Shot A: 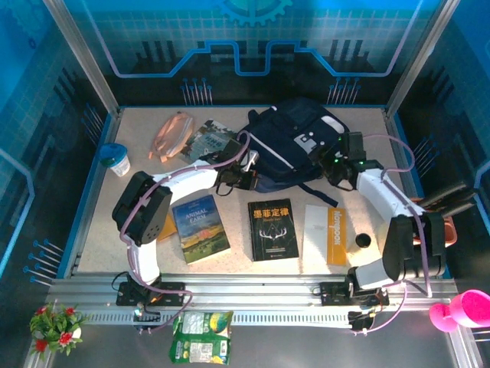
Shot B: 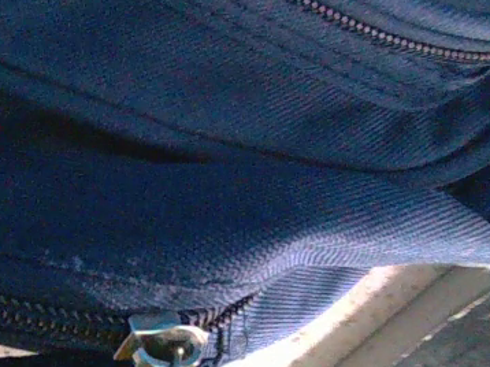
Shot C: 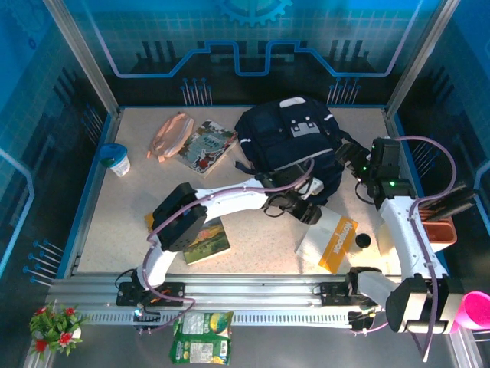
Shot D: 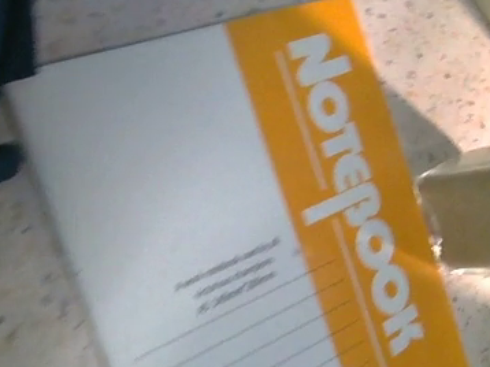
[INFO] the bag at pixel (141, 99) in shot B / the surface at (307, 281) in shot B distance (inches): 2.1
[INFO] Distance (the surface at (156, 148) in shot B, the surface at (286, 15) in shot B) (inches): 1.3
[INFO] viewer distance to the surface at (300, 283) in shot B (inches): 4.5
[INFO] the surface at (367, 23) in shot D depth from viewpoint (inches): 8.7
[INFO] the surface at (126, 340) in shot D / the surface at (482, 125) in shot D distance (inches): 7.2
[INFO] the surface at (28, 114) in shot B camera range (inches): 3.7
